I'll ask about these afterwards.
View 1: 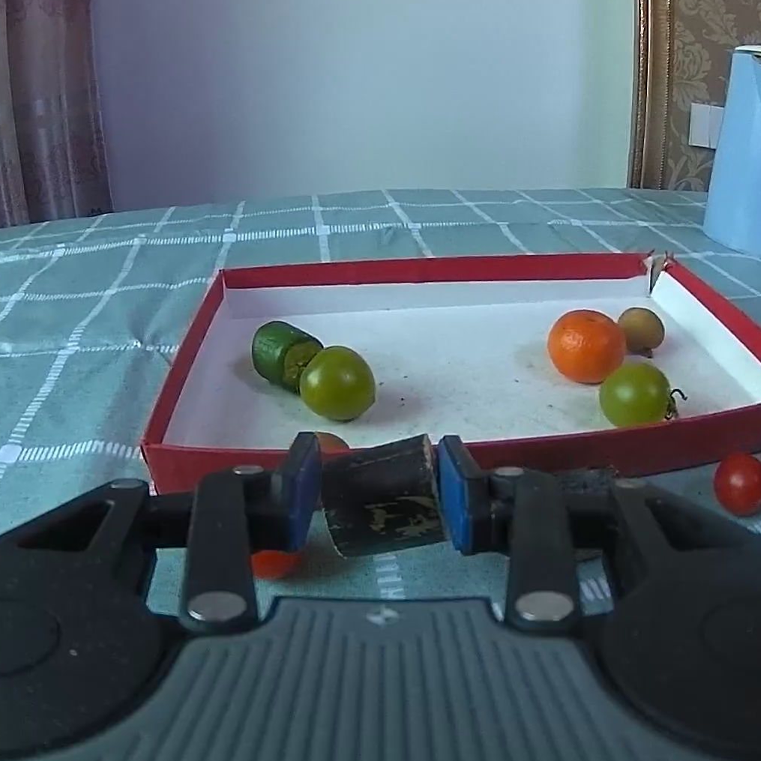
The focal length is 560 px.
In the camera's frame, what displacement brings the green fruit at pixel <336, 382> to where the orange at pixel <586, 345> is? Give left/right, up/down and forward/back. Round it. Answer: Right 13 cm; up 1 cm; forward 3 cm
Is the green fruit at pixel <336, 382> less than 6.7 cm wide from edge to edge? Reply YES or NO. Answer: YES
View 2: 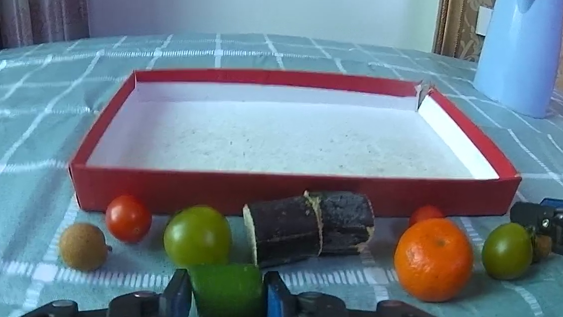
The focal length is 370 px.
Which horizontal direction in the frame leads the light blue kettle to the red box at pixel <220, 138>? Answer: Left
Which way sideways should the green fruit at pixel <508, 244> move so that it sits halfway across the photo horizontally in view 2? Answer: Left
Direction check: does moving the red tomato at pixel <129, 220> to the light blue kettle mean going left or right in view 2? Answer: Right
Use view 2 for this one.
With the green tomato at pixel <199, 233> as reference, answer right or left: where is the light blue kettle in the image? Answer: Right
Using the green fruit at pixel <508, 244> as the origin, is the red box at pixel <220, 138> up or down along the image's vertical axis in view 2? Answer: Up
